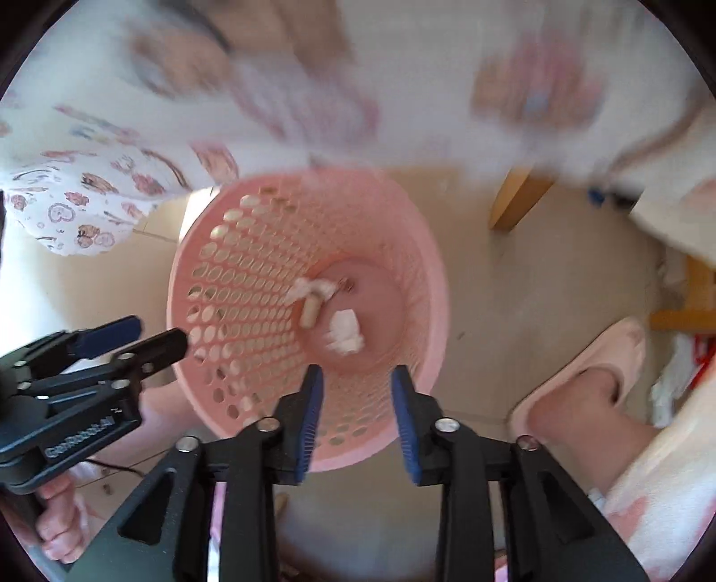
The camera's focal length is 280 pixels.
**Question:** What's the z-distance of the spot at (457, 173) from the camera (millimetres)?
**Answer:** 355

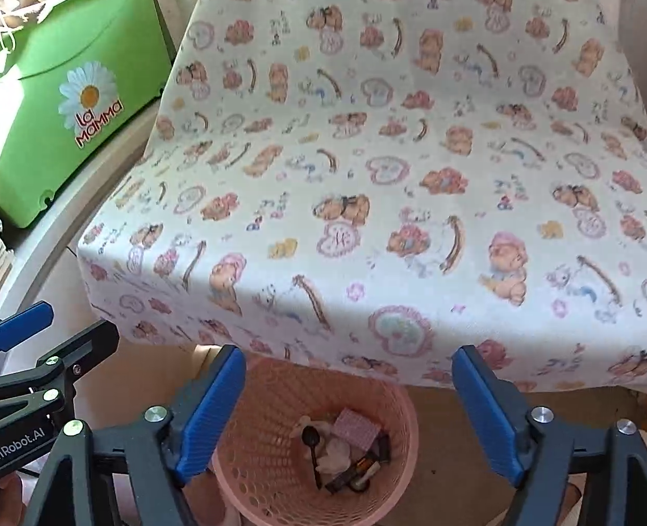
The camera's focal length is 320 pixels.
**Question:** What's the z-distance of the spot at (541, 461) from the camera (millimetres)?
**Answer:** 48

